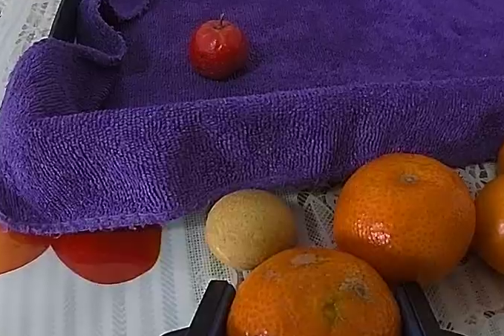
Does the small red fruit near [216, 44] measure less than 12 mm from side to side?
Nope.

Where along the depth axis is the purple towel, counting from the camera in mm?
223

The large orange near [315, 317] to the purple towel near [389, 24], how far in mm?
174

